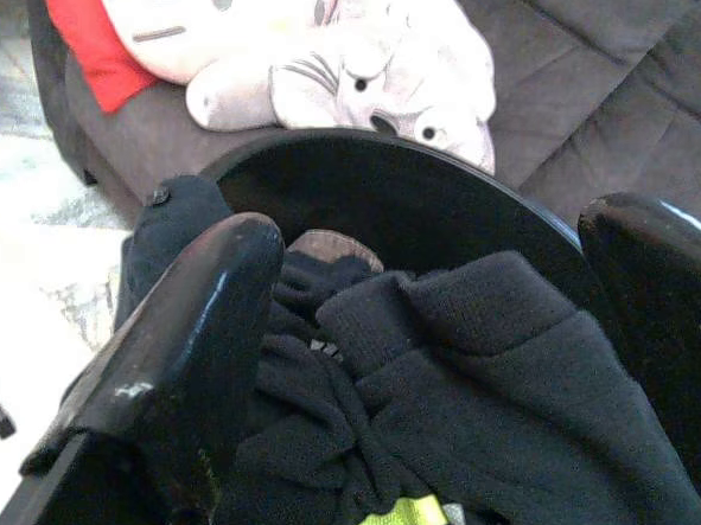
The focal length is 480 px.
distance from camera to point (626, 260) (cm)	8.7
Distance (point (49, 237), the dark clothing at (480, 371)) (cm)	109.2
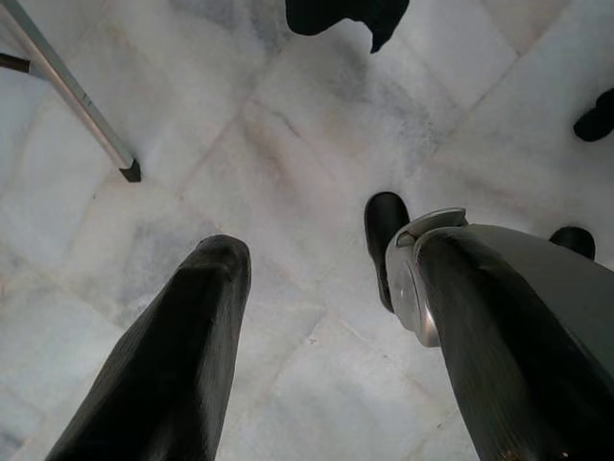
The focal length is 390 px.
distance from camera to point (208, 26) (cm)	60.2
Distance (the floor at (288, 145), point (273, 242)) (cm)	15.8
